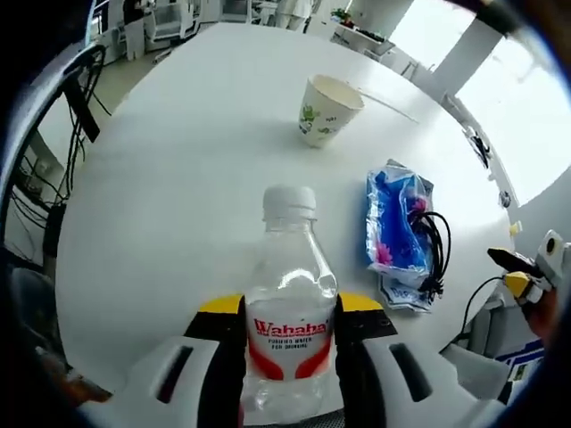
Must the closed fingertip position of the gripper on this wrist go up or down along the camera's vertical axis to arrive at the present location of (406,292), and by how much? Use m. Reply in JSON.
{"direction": "down", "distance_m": 0.041}

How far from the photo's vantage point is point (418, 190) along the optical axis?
216 mm

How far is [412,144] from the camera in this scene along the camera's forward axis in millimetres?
347

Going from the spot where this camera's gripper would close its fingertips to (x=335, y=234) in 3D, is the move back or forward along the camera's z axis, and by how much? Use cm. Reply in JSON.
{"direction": "forward", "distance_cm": 7.2}

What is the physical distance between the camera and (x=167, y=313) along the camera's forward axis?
0.120 m

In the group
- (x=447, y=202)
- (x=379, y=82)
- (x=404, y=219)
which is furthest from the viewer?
(x=379, y=82)

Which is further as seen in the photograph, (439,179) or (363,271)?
(439,179)

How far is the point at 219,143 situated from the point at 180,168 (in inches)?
2.21

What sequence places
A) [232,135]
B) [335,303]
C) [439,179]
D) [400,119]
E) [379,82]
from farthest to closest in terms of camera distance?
[379,82], [400,119], [439,179], [232,135], [335,303]

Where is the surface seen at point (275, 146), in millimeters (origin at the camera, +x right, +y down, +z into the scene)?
(-19, -81, 222)

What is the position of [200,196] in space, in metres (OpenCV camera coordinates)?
(-0.090, -0.016, 0.172)

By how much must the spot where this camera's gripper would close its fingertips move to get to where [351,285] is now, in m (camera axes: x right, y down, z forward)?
(0.065, 0.026, 0.053)

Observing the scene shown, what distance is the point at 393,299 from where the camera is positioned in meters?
0.159

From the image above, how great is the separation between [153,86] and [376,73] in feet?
2.475

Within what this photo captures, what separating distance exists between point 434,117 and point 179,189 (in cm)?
97.6

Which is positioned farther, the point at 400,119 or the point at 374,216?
the point at 400,119

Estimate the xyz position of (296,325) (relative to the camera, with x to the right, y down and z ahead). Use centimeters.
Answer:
(0.3, 5.5, 8.1)

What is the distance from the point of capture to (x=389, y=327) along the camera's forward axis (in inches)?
2.60

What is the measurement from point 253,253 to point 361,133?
0.267m

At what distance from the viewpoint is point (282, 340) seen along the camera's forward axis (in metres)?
0.079

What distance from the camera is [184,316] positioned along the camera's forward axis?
12.5 centimetres

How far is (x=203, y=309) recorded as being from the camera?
0.083 metres

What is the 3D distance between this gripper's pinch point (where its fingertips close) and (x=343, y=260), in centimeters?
8.5

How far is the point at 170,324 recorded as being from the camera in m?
0.118

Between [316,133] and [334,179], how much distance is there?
62 millimetres

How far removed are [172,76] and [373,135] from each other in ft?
1.339
